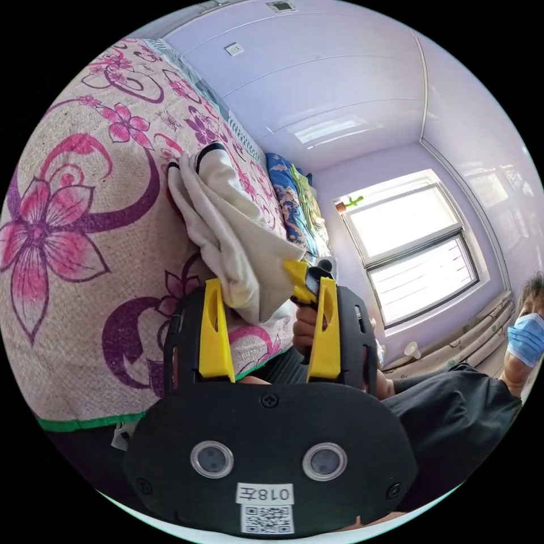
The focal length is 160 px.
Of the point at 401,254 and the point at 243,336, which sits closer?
the point at 243,336

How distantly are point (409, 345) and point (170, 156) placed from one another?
71.23 inches

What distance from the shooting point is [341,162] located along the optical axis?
1665mm

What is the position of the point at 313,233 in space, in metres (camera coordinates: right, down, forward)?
(0.295, -0.317, 1.129)

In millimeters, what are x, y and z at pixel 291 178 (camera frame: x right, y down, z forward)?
(155, -853, 1224)

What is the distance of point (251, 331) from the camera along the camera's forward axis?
28.1 centimetres

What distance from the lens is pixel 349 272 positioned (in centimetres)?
150.1

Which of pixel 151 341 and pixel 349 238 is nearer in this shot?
pixel 151 341

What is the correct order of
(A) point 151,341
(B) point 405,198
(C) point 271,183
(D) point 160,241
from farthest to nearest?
1. (B) point 405,198
2. (C) point 271,183
3. (D) point 160,241
4. (A) point 151,341

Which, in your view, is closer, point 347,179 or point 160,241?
point 160,241

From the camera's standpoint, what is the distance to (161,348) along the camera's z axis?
0.12 m

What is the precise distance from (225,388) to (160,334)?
0.12 m

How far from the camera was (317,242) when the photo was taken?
44.32 inches

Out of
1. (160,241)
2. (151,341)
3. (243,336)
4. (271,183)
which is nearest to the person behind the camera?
(151,341)

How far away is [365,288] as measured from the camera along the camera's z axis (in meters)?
1.42

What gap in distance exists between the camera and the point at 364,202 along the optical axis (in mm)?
1596

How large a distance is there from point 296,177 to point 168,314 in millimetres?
1531

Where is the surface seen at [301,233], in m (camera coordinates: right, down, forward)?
(0.177, -0.271, 0.974)

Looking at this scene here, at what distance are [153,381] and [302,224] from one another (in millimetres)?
1073

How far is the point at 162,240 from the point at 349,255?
5.409 ft

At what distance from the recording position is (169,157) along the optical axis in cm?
20.0

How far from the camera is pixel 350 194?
1600 mm

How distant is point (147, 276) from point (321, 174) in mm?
2219
